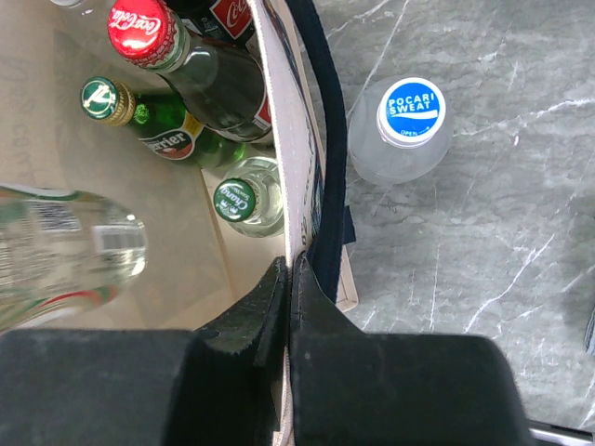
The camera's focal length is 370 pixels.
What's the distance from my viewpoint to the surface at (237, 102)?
22.1 centimeters
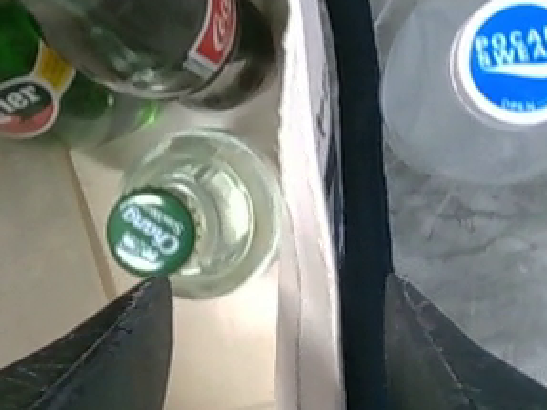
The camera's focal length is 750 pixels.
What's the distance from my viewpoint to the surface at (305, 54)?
13.3 centimeters
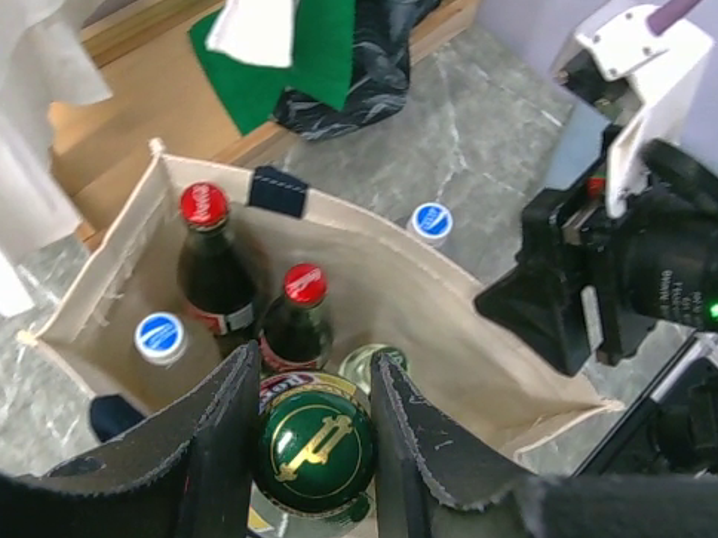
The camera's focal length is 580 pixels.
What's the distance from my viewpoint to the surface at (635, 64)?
21.2 centimeters
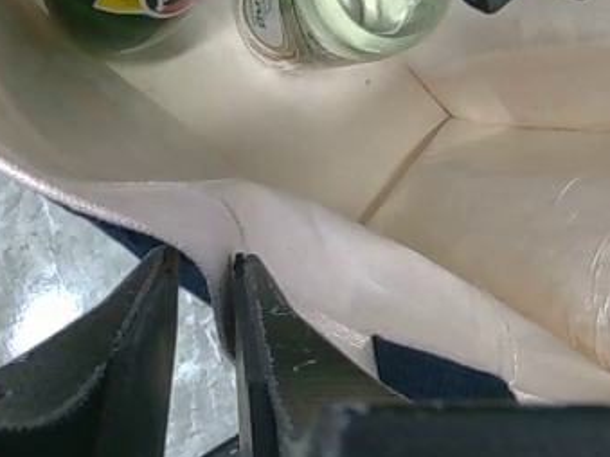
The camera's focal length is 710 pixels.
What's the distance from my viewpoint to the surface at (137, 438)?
9.0 centimeters
